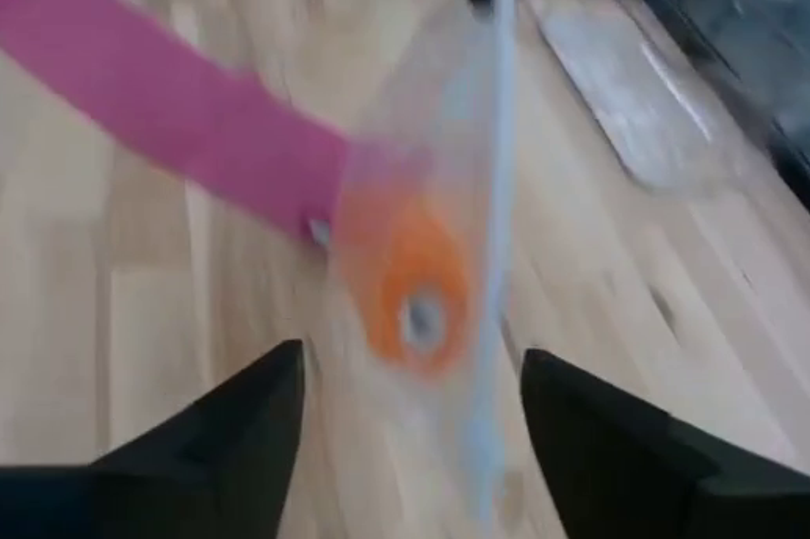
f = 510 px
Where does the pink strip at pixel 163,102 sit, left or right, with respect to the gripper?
left
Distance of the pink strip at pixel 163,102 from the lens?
34.7 centimetres
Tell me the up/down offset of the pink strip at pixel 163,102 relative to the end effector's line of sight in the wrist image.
up 4.6 centimetres
